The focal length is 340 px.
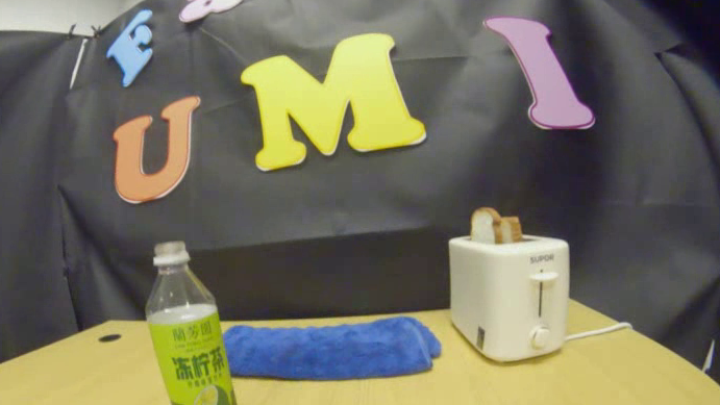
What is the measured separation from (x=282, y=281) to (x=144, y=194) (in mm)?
483

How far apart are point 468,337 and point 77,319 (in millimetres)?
1181

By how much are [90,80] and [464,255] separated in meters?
1.451

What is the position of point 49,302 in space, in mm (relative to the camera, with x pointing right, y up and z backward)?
(-1013, -323, -704)

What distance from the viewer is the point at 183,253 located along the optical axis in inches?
9.75

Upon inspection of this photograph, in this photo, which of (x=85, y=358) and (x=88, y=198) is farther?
(x=88, y=198)

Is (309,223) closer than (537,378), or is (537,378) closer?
(537,378)

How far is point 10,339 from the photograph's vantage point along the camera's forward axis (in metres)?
0.520

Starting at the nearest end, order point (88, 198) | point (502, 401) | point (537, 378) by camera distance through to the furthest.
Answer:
point (502, 401) < point (537, 378) < point (88, 198)

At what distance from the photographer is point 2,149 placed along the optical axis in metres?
0.666

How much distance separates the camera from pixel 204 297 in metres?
0.247

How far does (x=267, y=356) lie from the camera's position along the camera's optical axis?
42.2 centimetres

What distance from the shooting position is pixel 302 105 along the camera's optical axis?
695mm

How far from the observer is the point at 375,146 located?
644 millimetres

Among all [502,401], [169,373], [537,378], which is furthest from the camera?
[537,378]

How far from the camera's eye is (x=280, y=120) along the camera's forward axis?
27.73 inches

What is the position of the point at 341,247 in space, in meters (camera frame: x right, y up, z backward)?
(-0.035, -0.097, -0.637)

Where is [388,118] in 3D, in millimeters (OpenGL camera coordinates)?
(62, 189, -645)

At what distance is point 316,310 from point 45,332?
942mm

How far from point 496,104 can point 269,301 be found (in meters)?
0.658

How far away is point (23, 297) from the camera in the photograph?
2.042 feet

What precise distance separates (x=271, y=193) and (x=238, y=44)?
1.633ft

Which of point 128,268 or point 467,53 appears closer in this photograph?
point 467,53
